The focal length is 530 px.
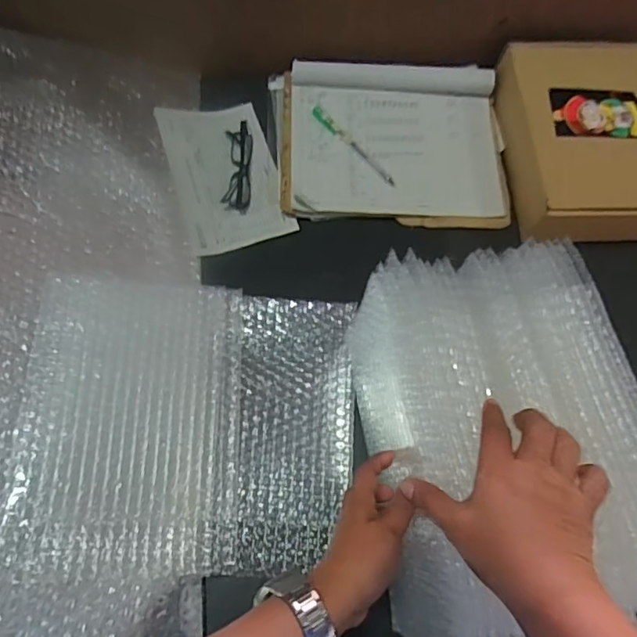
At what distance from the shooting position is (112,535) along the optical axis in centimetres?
49.0

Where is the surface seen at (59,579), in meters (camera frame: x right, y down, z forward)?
(-0.227, 0.229, 0.465)

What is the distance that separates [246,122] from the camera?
70.8 cm

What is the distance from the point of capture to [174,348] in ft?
1.855

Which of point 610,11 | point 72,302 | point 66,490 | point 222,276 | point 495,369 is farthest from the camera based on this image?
point 610,11

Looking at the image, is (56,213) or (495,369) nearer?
(495,369)

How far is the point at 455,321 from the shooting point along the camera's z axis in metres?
0.441

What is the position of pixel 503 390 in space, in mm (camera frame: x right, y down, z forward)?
(148, 58, 423)

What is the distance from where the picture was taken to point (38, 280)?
56.0 centimetres

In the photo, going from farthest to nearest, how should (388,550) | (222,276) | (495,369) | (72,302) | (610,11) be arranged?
(610,11)
(222,276)
(72,302)
(495,369)
(388,550)

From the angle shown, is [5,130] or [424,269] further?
[5,130]

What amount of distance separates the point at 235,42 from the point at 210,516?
23.87 inches

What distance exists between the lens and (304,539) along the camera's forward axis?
53.6 cm

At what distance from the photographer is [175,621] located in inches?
19.39

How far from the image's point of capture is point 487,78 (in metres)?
0.740

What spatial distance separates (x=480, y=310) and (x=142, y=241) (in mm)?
394

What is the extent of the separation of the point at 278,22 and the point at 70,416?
55.8cm

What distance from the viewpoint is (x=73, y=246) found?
23.07 inches

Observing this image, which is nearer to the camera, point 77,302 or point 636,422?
point 636,422

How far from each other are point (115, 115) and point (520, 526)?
63.1 centimetres

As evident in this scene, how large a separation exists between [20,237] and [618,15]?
80.8 centimetres

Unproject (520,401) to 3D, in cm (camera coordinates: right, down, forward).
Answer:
(16.1, 6.6, 42.1)

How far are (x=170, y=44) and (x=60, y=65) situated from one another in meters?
0.149
